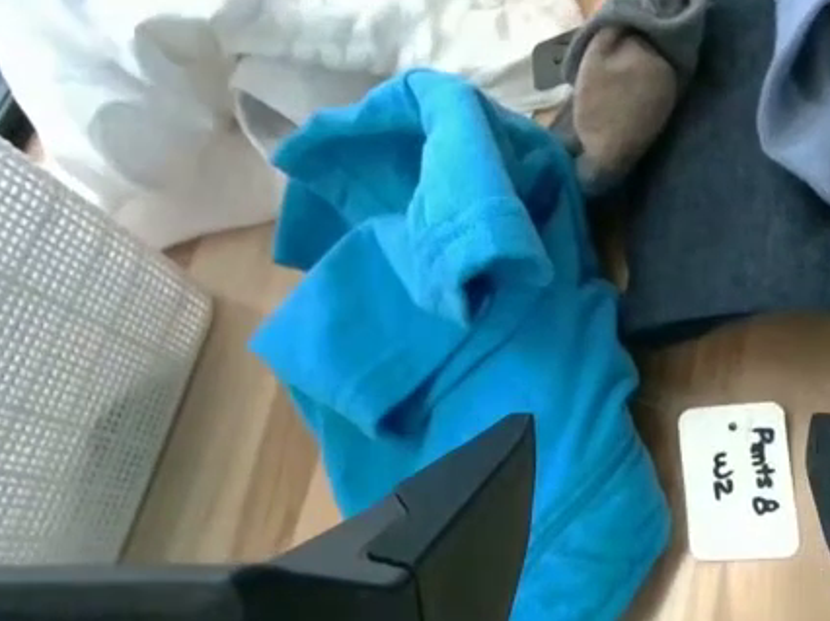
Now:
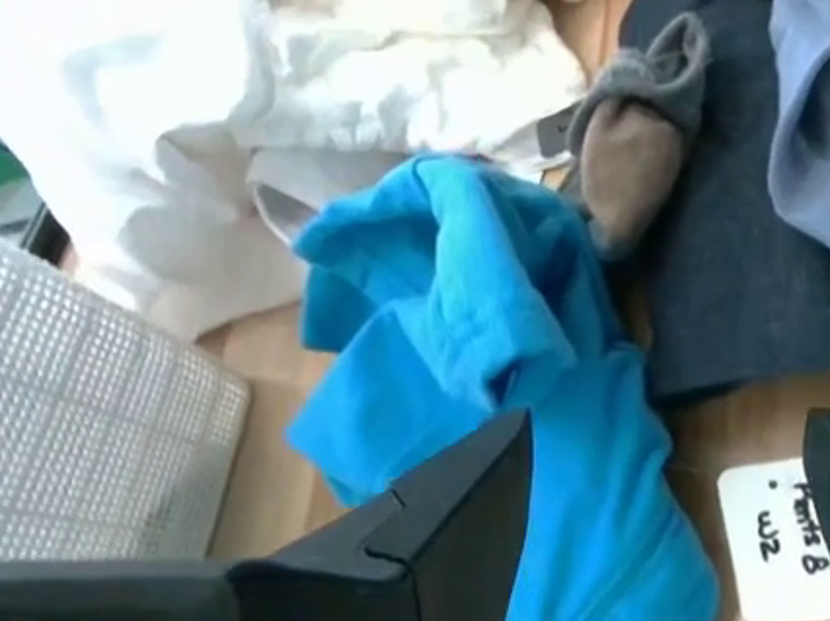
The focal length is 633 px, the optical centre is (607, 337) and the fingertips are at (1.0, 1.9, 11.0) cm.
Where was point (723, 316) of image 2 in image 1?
[701, 253]
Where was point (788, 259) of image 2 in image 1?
[768, 200]
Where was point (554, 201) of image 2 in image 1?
[543, 136]
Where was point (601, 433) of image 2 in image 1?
[569, 361]
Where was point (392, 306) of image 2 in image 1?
[370, 222]
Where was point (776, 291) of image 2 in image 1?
[755, 229]
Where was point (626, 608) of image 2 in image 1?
[580, 528]
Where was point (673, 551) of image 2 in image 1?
[629, 480]
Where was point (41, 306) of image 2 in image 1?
[0, 184]
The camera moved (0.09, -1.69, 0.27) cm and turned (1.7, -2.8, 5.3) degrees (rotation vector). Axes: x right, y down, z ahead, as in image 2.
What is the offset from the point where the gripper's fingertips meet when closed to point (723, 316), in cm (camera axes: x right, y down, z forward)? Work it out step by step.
In image 1: (701, 253)
Lens distortion: small
With the camera's turn undone = (701, 253) rotated by (-1.7, 2.8, -5.3) degrees = (725, 262)
Disparity in y = 262 - 316 = -54 px
Pixels from centre = 262 - 337 = -75 px
Depth = (focal length * move down - pixels from centre * move ahead) / disparity = (633 * (-1.69) - (-75) * 0.27) / (-54) = (-1069.77 - (-20.25)) / (-54) = -1049.52 / (-54) = 19.4 cm
Right of the camera = (x - centre x) * depth / focal length = (723 - 607) * 19.4 / 633 = 3.6 cm
Down from the camera = (y - centre y) * depth / focal length = (316 - 337) * 19.4 / 633 = -0.6 cm
Offset = (right, down, depth) - fingertips = (3.6, -0.6, 19.4) - (1.0, 1.9, 11.0) = (2.6, -2.5, 8.4) cm
Would the fingertips close on that exact spot? no
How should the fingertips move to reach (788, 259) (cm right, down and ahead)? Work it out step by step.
In image 1: (768, 200)
Lens distortion: small
With the camera's turn undone = (768, 200) rotated by (-1.7, 2.8, -5.3) degrees = (788, 202)
Disparity in y = 202 - 259 = -57 px
Pixels from centre = 202 - 337 = -135 px
Depth = (focal length * move down - pixels from centre * move ahead) / disparity = (633 * (-1.69) - (-135) * 0.27) / (-57) = (-1069.77 - (-36.45)) / (-57) = -1033.32 / (-57) = 18.1 cm
Right of the camera = (x - centre x) * depth / focal length = (788 - 607) * 18.1 / 633 = 5.2 cm
Down from the camera = (y - centre y) * depth / focal length = (259 - 337) * 18.1 / 633 = -2.2 cm
Offset = (right, down, depth) - fingertips = (5.2, -2.2, 18.1) - (1.0, 1.9, 11.0) = (4.2, -4.1, 7.1) cm
Would the fingertips close on that exact spot? no
